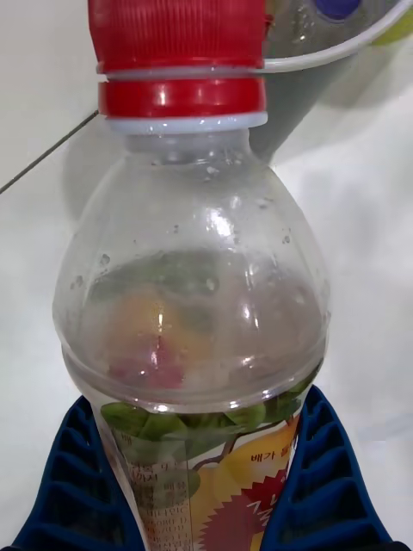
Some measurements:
Q: What's the camera's distance to the spot at pixel (398, 349)?
[A] 258 millimeters [B] 172 millimeters [C] 115 millimeters [D] 385 millimeters
A: [D]
Q: What's the distance between the spot at pixel (323, 259) and the spot at pixel (32, 42)?
[A] 233 millimeters [B] 425 millimeters
A: [B]
Q: What distance separates the spot at pixel (323, 259) from the camera?
[A] 197 millimeters [B] 771 millimeters [C] 390 millimeters [D] 100 millimeters
A: [C]
